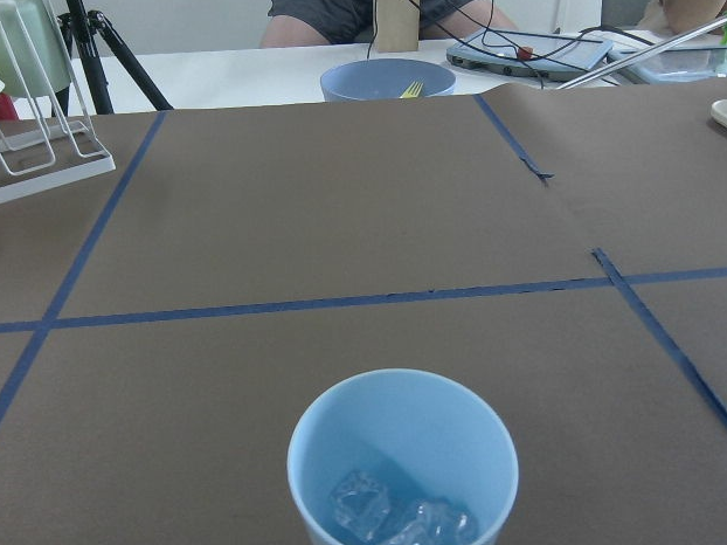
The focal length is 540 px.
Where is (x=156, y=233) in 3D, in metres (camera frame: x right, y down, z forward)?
(-0.172, -0.033, 0.452)

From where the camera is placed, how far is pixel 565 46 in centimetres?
112.5

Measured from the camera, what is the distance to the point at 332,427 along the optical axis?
222 mm

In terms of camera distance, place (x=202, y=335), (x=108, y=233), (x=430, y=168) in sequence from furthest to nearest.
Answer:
(x=430, y=168)
(x=108, y=233)
(x=202, y=335)

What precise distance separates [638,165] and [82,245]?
50.2cm

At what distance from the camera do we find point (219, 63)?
4.028 feet

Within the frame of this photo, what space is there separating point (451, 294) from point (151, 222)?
266mm

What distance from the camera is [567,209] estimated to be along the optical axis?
1.491ft

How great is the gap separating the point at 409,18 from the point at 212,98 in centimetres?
48.3

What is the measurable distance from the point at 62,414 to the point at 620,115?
24.31 inches

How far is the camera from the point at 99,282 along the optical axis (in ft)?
1.30

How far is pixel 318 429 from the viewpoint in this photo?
0.22 metres

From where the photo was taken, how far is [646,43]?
1.14 metres

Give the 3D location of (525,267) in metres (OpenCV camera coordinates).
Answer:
(0.116, -0.004, 0.392)

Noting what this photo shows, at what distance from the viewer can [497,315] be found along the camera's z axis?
0.35m

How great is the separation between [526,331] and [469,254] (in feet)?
0.29

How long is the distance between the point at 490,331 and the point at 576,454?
94 millimetres

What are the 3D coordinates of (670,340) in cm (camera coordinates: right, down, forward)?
(18.3, 4.1, 32.5)

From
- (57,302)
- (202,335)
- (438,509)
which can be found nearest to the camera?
(438,509)

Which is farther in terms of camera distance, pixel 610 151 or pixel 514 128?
pixel 514 128

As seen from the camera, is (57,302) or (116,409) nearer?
(116,409)

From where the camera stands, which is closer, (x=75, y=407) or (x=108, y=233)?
(x=75, y=407)

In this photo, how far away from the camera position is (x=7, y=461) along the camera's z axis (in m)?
0.27
